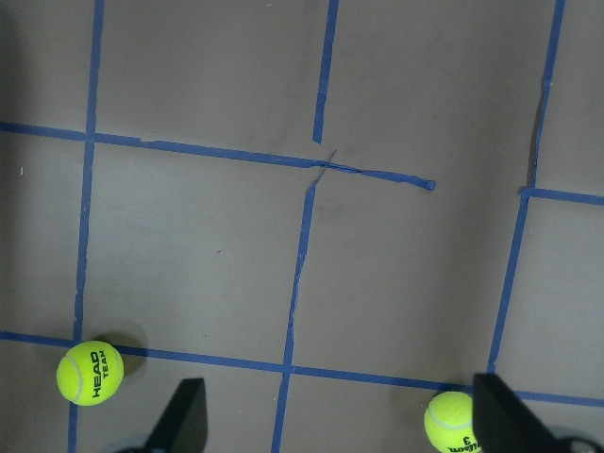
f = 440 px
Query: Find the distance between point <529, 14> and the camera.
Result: 459 millimetres.
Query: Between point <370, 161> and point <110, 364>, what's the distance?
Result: 355 millimetres.
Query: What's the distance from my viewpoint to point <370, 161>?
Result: 479 millimetres.
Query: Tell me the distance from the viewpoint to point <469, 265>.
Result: 496 millimetres.
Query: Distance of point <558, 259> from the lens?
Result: 496 millimetres.
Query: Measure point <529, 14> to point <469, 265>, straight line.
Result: 275 millimetres.
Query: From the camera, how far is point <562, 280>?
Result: 499 millimetres.
